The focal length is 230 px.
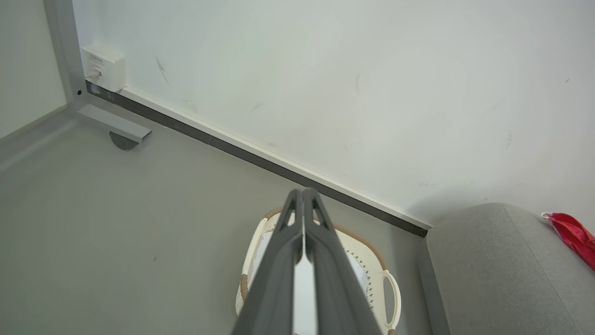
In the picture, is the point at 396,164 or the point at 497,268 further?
the point at 396,164

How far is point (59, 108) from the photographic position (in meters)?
0.493

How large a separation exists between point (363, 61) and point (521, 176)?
588 mm

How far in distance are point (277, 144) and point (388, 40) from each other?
0.392 meters

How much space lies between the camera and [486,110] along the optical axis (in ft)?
1.796

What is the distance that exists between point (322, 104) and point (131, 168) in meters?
0.523

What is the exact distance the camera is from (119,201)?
50.8 cm

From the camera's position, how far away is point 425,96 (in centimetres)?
55.0

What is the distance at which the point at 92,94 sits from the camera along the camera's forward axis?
66.1 cm

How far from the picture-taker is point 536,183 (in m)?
0.653

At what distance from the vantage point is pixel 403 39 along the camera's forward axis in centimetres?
48.1

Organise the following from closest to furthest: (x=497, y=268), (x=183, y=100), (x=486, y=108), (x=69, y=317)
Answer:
1. (x=69, y=317)
2. (x=497, y=268)
3. (x=486, y=108)
4. (x=183, y=100)

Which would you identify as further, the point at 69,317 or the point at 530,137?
the point at 530,137

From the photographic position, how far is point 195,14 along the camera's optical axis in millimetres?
506

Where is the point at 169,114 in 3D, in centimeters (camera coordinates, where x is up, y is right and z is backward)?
(18.8, -38.6, -67.4)

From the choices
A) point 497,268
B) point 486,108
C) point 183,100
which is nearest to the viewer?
point 497,268

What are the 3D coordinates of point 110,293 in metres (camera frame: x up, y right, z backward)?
(-0.211, -0.340, -0.393)

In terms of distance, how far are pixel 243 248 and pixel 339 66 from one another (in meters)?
0.494

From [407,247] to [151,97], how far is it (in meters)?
0.969

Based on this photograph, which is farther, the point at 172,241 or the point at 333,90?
the point at 333,90

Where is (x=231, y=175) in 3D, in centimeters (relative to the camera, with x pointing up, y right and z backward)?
(0.7, -20.5, -69.5)

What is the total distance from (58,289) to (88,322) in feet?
0.266

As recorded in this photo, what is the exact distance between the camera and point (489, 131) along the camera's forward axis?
57.9cm
